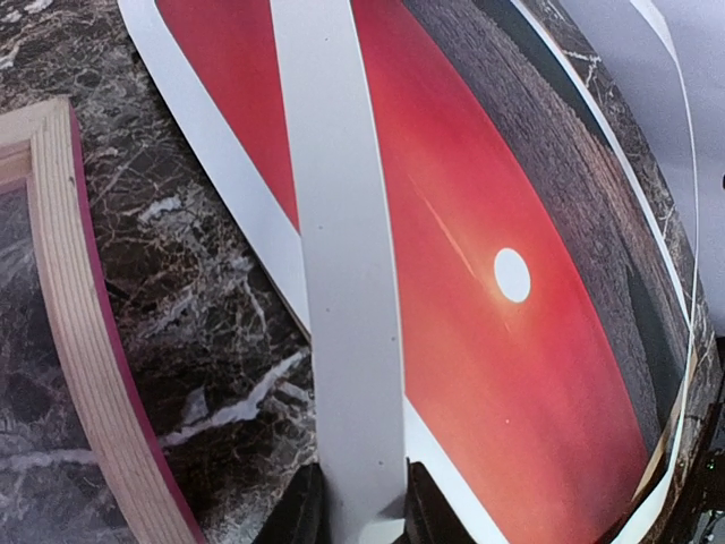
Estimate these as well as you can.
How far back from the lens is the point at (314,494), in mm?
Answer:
77 mm
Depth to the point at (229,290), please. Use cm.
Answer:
12.6 cm
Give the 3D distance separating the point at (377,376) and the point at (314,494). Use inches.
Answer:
1.2 in
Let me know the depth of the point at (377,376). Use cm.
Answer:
8.1 cm
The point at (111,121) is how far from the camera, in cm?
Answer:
11.8 cm
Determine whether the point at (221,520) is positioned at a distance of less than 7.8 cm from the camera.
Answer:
No
